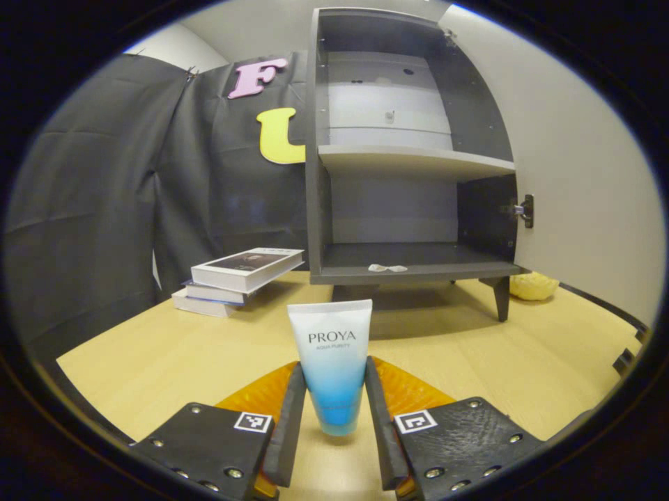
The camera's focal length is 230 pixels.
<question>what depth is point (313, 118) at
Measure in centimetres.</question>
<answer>Close to 7.9 centimetres.</answer>
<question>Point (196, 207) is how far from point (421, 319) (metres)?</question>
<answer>Approximately 0.256 metres.</answer>
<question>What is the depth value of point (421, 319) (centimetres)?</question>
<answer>Close to 12.0 centimetres.</answer>
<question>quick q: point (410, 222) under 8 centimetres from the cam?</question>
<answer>No.</answer>
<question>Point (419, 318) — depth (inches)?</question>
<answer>Close to 4.8 inches.</answer>
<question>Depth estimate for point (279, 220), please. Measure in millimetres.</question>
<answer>About 224 millimetres.</answer>
